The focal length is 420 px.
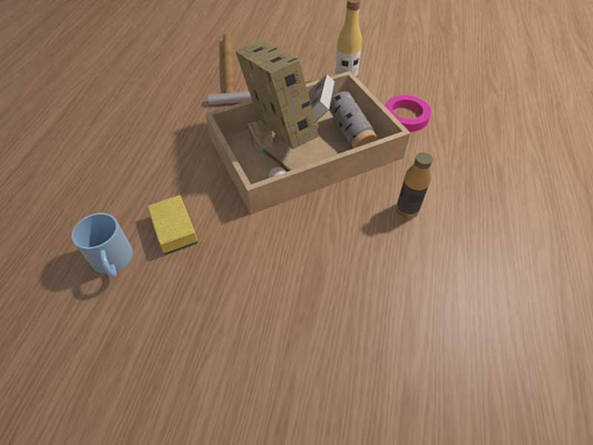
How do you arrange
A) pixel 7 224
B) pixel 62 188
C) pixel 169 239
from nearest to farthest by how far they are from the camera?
pixel 169 239, pixel 7 224, pixel 62 188

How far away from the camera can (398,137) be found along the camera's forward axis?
2.954 ft

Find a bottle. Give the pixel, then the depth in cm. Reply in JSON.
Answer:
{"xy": [349, 41], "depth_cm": 100.1}

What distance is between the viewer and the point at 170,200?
0.84 m

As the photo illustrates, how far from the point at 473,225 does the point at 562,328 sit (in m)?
0.24

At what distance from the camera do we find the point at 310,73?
1174mm

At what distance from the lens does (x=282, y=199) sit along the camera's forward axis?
34.64 inches

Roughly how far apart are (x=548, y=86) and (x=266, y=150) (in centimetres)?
79.2

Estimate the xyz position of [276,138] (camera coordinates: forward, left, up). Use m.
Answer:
(1.006, 0.049, 0.202)

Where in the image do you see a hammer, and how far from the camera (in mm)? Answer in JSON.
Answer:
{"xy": [228, 79], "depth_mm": 1113}

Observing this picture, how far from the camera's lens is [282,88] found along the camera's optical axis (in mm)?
769

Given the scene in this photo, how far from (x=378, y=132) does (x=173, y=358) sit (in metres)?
0.68

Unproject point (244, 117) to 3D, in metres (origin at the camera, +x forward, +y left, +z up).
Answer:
(0.995, 0.123, 0.250)

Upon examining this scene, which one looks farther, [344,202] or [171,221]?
[344,202]

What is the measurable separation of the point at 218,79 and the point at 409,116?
0.53 meters

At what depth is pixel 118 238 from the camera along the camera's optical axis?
2.462 ft

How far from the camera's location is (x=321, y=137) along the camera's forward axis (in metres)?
1.01

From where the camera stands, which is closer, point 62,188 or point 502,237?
point 502,237

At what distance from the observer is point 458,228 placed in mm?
846
